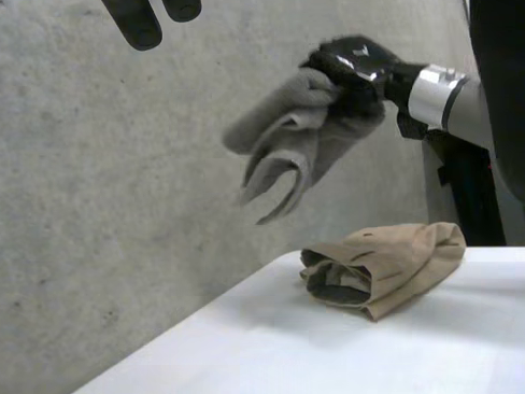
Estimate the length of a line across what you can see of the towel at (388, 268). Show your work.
Real size ≈ 26.6 cm
Opposite edges: (310, 293), (465, 244)
Size in pixels = √((465 - 310)² + (293 - 244)²) = 163 px
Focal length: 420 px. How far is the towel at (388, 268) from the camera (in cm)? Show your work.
Distance from the camera = focal length × real size / size in pixels = 420 × 26.6 / 163 = 68.5 cm
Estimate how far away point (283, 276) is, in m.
0.859
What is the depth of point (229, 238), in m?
0.886
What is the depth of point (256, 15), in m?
1.056
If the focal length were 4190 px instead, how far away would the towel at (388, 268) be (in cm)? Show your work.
Distance from the camera = focal length × real size / size in pixels = 4190 × 26.6 / 163 = 683.8 cm
